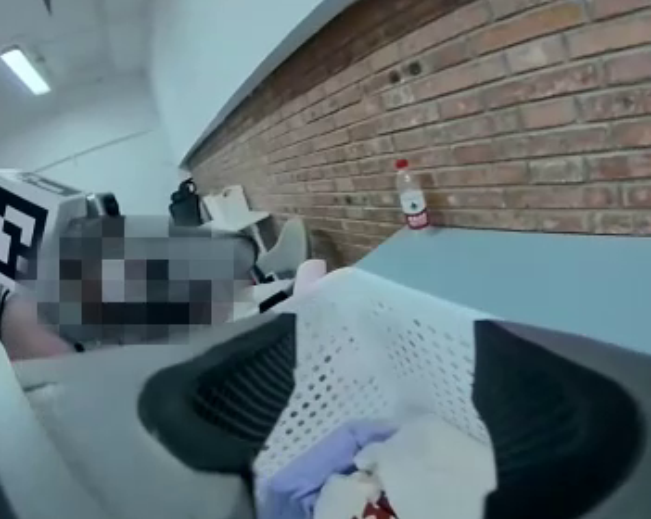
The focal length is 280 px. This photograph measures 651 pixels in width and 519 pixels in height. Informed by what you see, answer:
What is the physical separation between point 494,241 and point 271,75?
3.606ft

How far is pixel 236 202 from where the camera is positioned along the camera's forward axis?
217.7 cm

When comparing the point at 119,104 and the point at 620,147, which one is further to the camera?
the point at 119,104

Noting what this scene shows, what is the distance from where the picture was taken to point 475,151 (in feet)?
1.79

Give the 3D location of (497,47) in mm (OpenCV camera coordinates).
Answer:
(328, -397, 370)

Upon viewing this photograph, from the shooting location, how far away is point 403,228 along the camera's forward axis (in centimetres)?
85.6

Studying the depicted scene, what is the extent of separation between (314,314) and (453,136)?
0.54m

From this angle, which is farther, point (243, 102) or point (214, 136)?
point (214, 136)

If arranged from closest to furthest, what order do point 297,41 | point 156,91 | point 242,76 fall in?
point 297,41
point 242,76
point 156,91

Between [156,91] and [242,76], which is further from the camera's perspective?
[156,91]

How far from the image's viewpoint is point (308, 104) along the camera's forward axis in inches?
37.26

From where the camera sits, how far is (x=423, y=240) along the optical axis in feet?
2.44

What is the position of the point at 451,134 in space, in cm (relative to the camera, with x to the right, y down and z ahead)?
(29.7, -28.8, 57.0)

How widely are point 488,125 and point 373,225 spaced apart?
1.902 feet

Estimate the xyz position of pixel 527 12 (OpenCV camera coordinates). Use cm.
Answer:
(35.4, -42.4, 28.7)

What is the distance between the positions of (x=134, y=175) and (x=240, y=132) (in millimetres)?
3106

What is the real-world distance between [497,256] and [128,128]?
4727 millimetres

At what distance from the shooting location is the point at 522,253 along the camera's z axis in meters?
0.51

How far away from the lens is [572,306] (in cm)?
35.0

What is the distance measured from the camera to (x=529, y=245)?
517 mm

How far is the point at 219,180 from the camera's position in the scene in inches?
105.46

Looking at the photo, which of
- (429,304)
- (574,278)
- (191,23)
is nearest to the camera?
(429,304)

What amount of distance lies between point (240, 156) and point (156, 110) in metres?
2.87
